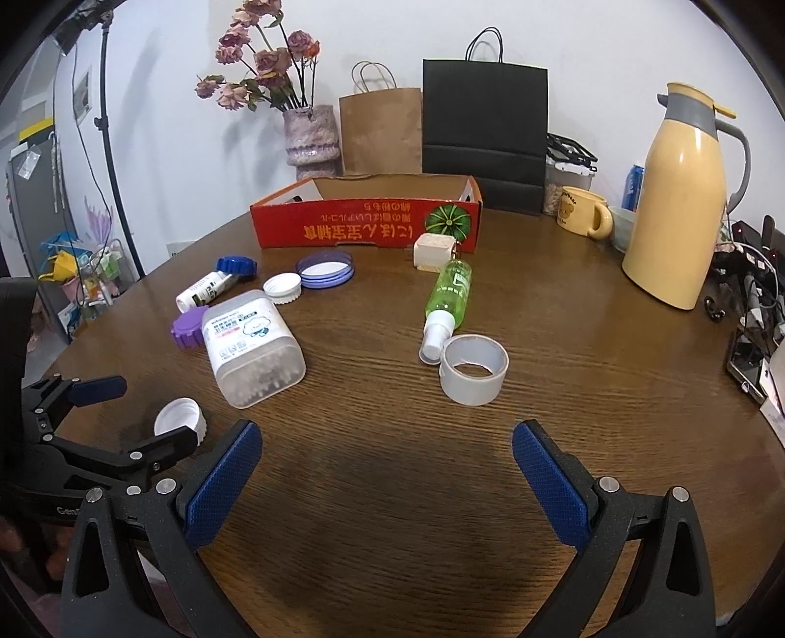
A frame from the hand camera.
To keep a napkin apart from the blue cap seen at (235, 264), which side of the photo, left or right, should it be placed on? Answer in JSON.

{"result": "right"}

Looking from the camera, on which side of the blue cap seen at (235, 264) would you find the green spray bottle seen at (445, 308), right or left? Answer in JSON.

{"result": "right"}

